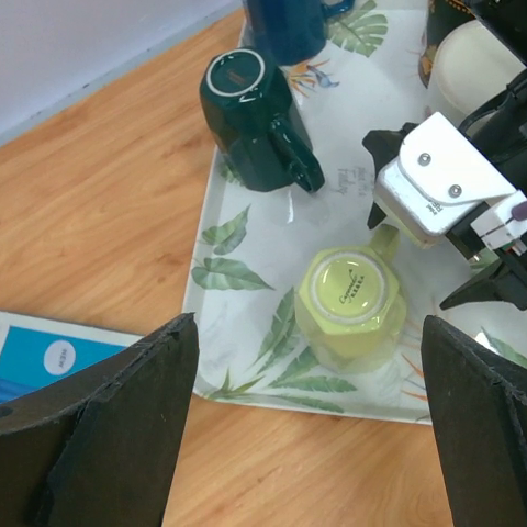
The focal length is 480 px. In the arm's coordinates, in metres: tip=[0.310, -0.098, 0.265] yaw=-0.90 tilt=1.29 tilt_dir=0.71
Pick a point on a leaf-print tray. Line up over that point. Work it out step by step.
Leaf-print tray: at (264, 231)
Spot straight below the gripper: (352, 411)
Error right in the image ≈ -0.078 m
Error up in the image ≈ 0.161 m
Image right, in the arm's axes = (cos(yaw), sin(yaw)) = (cos(-0.90), sin(-0.90)) = (0.622, -0.783)
Image up, in the arm's axes = (-sin(yaw), cos(yaw)) = (0.783, 0.622)
Move = error right × image right + error up × image up = -0.078 × (0.622, -0.783) + 0.161 × (0.783, 0.622) = (0.078, 0.161) m
Target = tip + move = (0.310, -0.098) + (0.078, 0.161) = (0.388, 0.063) m
Distance to move = √(0.078² + 0.161²) = 0.179 m
Already lined up (within 0.02 m)? 0.179 ≥ 0.02, so no
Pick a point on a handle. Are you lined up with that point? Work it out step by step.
Handle: at (305, 165)
Spot straight below the gripper: (352, 411)
Error right in the image ≈ -0.030 m
Error up in the image ≈ 0.189 m
Image right, in the arm's axes = (cos(yaw), sin(yaw)) = (cos(-0.90), sin(-0.90)) = (0.622, -0.783)
Image up, in the arm's axes = (-sin(yaw), cos(yaw)) = (0.783, 0.622)
Move = error right × image right + error up × image up = -0.030 × (0.622, -0.783) + 0.189 × (0.783, 0.622) = (0.129, 0.141) m
Target = tip + move = (0.310, -0.098) + (0.129, 0.141) = (0.439, 0.043) m
Distance to move = √(0.129² + 0.141²) = 0.191 m
Lined up (within 0.02 m)? 0.191 ≥ 0.02, so no
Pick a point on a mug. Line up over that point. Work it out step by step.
Mug: at (247, 101)
Spot straight below the gripper: (352, 411)
Error right in the image ≈ -0.067 m
Error up in the image ≈ 0.214 m
Image right, in the arm's axes = (cos(yaw), sin(yaw)) = (cos(-0.90), sin(-0.90)) = (0.622, -0.783)
Image up, in the arm's axes = (-sin(yaw), cos(yaw)) = (0.783, 0.622)
Move = error right × image right + error up × image up = -0.067 × (0.622, -0.783) + 0.214 × (0.783, 0.622) = (0.126, 0.186) m
Target = tip + move = (0.310, -0.098) + (0.126, 0.186) = (0.436, 0.088) m
Distance to move = √(0.126² + 0.186²) = 0.225 m
Already lined up (within 0.02 m)? 0.225 ≥ 0.02, so no
